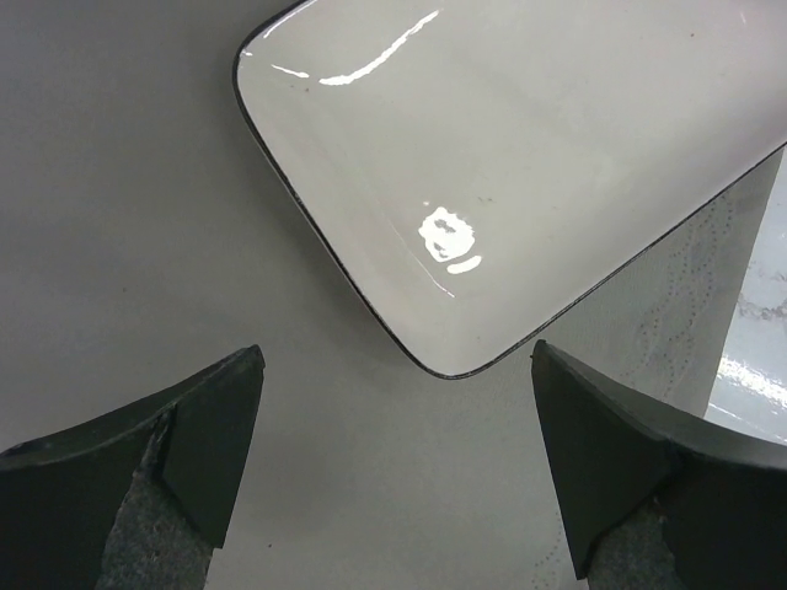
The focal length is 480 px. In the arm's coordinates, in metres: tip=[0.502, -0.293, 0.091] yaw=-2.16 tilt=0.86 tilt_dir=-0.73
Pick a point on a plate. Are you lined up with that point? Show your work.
Plate: at (482, 159)
Spot straight below the gripper: (373, 333)
Offset right in the picture ≈ 0.048 m
Offset up in the picture ≈ 0.076 m
Picture right, in the arm's axes = (cos(yaw), sin(yaw)) = (cos(-2.16), sin(-2.16)) = (-0.556, -0.831)
Picture up, in the arm's axes = (-sin(yaw), cos(yaw)) = (0.831, -0.556)
Move = offset right × picture right + offset up × picture up = 0.048 × (-0.556, -0.831) + 0.076 × (0.831, -0.556) = (0.036, -0.082) m
New position = tip + move = (0.502, -0.293) + (0.036, -0.082) = (0.538, -0.375) m
Distance to move = √(0.036² + (-0.082)²) = 0.090 m
Lined up (within 0.02 m)? 0.090 ≥ 0.02, so no
